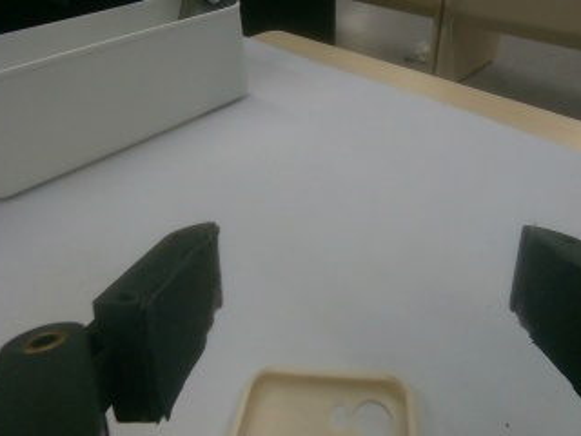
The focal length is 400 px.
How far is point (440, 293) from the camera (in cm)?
23.7
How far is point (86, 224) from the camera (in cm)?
29.5
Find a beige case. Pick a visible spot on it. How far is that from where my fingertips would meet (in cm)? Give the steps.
Where the fingertips would meet: at (360, 241), depth ≈ 11.2 cm
Beige case: at (300, 402), depth ≈ 19.2 cm
Forward = object depth - fingertip depth = 19.2 - 11.2 = 8.0 cm
Right of the fingertips ≈ -2.3 cm
Down from the fingertips ≈ 8.3 cm
Distance = √(forward² + right² + down²) = √(8.0² + (-2.3)² + 8.3²) = 11.8 cm
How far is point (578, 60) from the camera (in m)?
2.153
